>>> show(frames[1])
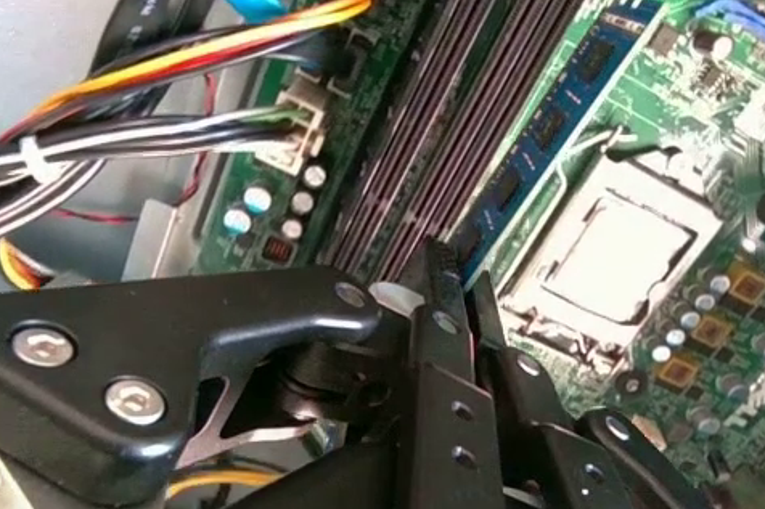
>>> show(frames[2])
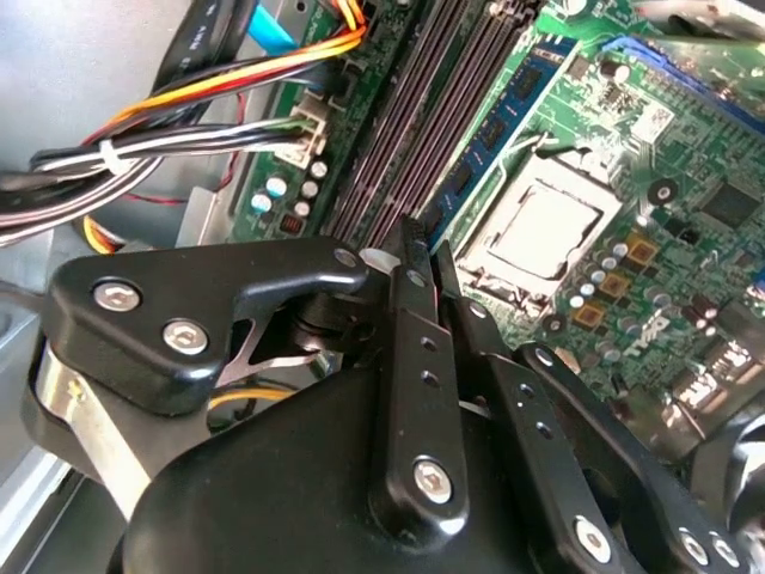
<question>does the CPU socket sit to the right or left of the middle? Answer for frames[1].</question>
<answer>right</answer>
